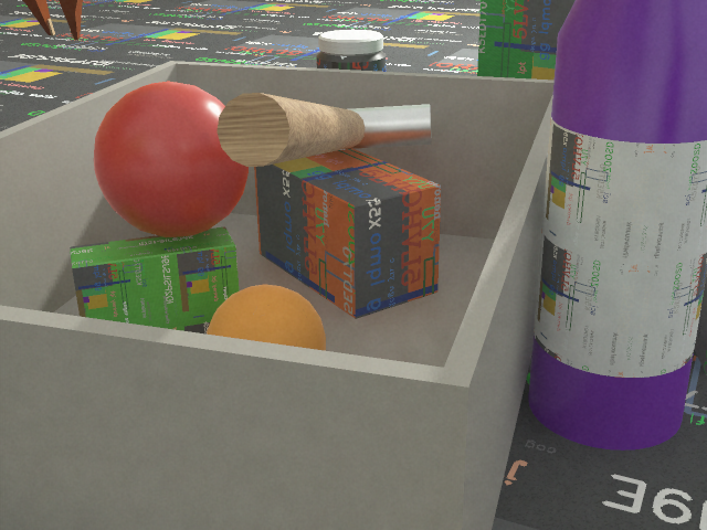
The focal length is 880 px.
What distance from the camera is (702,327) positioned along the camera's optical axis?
1.604 feet

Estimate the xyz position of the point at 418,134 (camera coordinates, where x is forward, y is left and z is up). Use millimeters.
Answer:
(576, -42, 85)

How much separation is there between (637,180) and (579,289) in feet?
0.189

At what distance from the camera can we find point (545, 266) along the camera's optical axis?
414 millimetres

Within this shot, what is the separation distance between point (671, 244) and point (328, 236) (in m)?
0.222

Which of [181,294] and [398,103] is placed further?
[398,103]

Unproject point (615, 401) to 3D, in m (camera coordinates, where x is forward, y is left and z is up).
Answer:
(0.408, -0.121, -0.063)

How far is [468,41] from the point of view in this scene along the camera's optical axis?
1.397 metres

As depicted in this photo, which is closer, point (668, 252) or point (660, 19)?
point (660, 19)

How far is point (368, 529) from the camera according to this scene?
0.280 metres

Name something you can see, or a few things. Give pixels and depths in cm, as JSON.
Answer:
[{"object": "box", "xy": [350, 229], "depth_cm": 51.5}, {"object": "hammer", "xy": [313, 128], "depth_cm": 34.7}]

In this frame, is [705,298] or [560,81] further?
[705,298]

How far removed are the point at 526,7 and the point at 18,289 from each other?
0.521 meters

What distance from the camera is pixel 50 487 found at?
0.315m

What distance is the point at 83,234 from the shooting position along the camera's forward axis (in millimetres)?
573

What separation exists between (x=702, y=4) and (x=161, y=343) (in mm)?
242

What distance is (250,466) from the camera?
28.3cm

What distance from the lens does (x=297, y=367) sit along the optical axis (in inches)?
10.33
